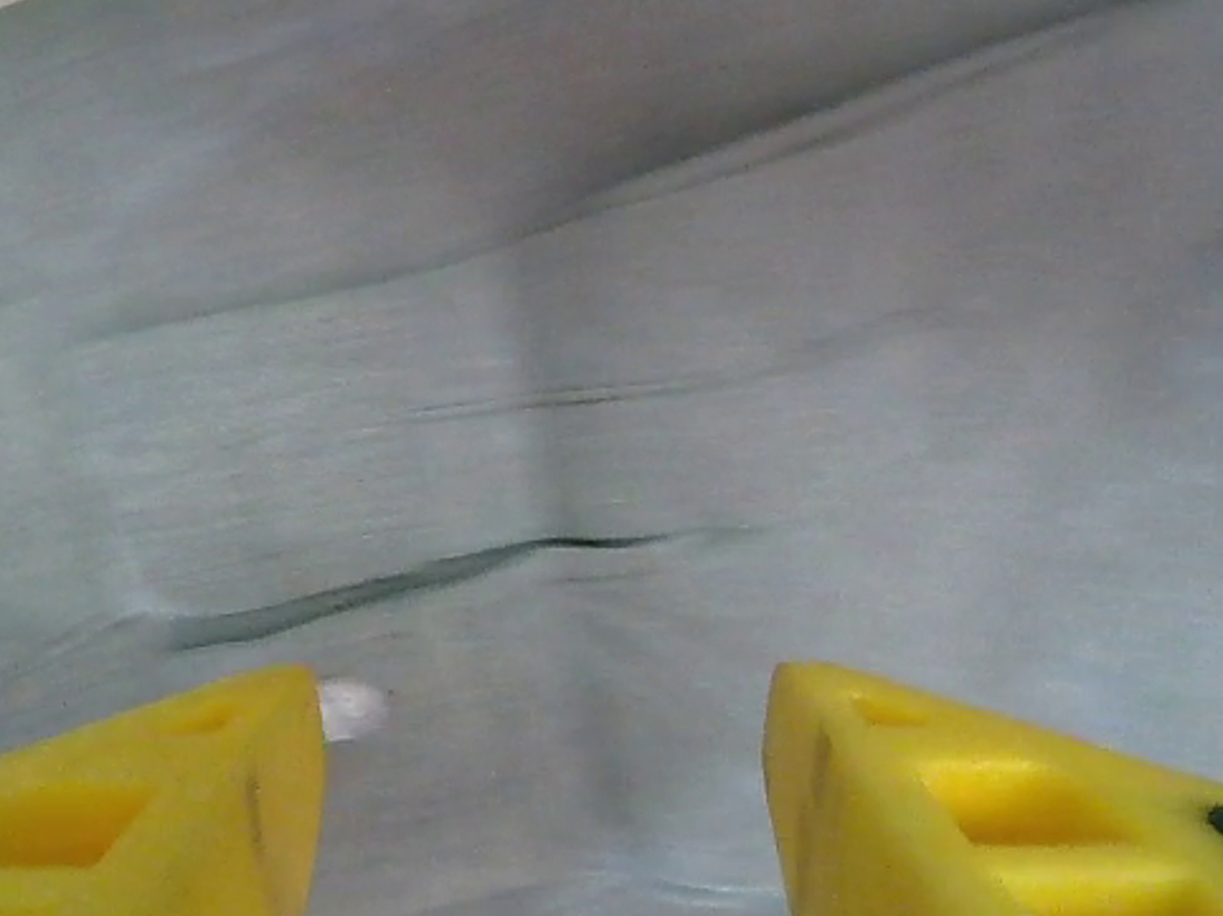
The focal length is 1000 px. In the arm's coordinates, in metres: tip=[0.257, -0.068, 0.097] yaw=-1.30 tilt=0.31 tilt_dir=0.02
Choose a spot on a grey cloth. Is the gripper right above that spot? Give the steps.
Grey cloth: pixel (704, 224)
Where the gripper would land: (505, 488)
Error right in the picture ≈ 0.033 m
Error up in the picture ≈ 0.043 m
Picture right, in the arm's axes = (cos(yaw), sin(yaw)) = (cos(-1.30), sin(-1.30)) = (0.267, -0.964)
Picture up, in the arm's axes = (-sin(yaw), cos(yaw)) = (0.964, 0.267)
Move = error right × picture right + error up × picture up = 0.033 × (0.267, -0.964) + 0.043 × (0.964, 0.267) = (0.050, -0.020) m
New position = tip + move = (0.257, -0.068) + (0.050, -0.020) = (0.307, -0.088) m
Distance to move = √(0.050² + (-0.020)²) = 0.054 m
Lined up (within 0.02 m)? 0.054 ≥ 0.02, so no
